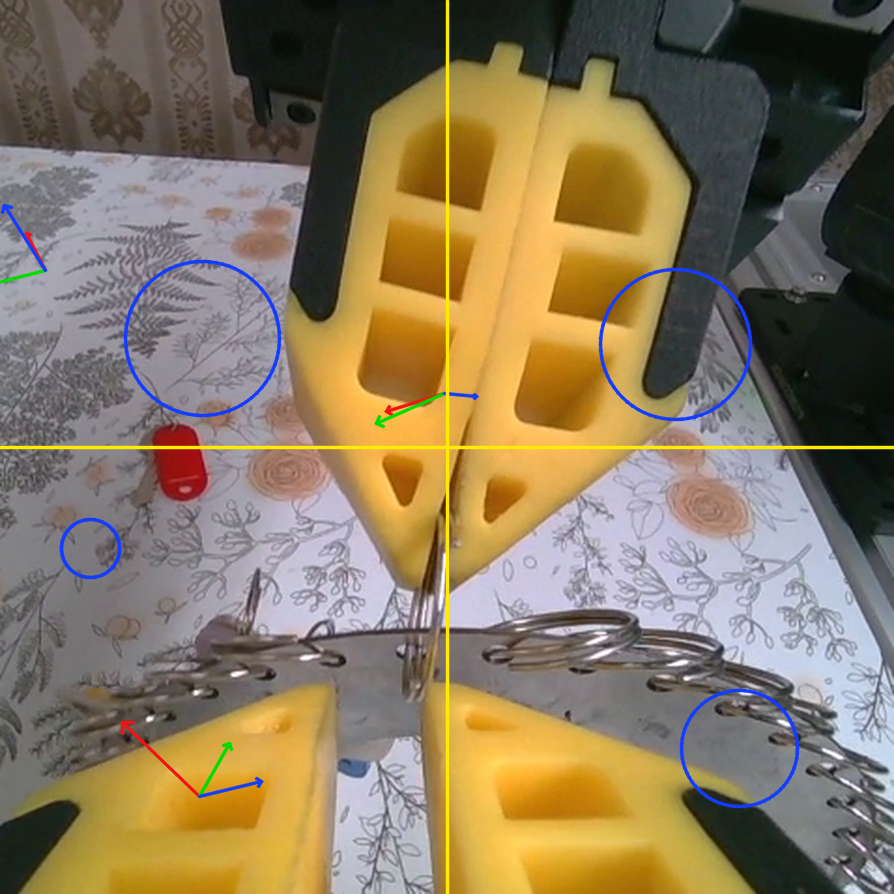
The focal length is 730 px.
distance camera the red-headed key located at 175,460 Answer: 13.7 inches.
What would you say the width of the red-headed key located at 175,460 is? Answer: 0.9 inches.
